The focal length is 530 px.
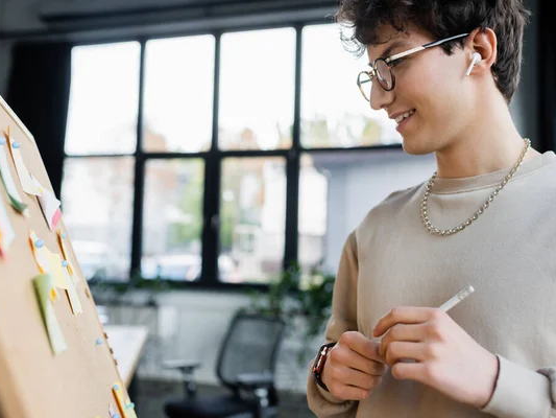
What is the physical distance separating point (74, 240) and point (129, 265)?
2.03ft

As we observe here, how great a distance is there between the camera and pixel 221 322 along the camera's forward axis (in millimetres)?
4437

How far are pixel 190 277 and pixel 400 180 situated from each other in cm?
198

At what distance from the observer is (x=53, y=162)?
16.1ft

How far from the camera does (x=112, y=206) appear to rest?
4.92 meters

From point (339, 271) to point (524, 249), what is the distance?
38cm

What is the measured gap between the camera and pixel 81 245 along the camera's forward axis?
498 centimetres

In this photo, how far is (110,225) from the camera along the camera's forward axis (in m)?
4.93

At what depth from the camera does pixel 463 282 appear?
81 centimetres

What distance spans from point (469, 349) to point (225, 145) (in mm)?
4082

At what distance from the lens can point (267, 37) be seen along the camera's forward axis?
15.1 feet

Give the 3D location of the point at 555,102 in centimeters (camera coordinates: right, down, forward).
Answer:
(152, -58, 289)

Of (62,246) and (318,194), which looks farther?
(318,194)

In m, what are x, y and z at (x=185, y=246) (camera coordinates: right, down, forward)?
(-0.82, 0.33, 4.72)

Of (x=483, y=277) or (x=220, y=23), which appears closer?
(x=483, y=277)

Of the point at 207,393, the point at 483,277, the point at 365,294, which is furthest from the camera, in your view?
the point at 207,393

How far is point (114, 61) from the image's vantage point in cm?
502

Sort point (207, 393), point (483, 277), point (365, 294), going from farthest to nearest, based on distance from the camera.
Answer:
point (207, 393), point (365, 294), point (483, 277)

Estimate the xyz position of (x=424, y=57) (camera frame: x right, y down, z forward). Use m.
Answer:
(0.23, -0.24, 0.85)

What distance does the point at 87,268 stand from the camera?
16.1 feet

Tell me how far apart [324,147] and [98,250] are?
7.53ft

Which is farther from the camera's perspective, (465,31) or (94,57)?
(94,57)

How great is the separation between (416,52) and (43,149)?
15.4ft
